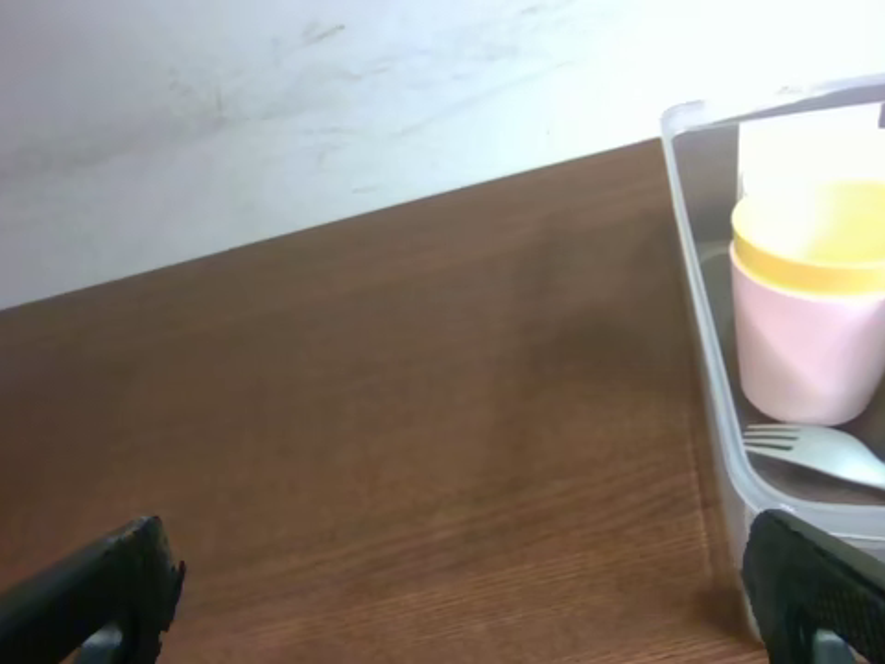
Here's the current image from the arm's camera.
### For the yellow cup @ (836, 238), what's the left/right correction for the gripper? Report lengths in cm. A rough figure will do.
17cm to the right

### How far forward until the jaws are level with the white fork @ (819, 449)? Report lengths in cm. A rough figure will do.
15cm

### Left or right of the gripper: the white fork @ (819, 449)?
Right

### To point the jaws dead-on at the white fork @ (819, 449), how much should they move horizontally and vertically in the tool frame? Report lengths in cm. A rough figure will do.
16cm to the right, 9cm down

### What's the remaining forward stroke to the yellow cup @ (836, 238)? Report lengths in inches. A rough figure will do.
7in

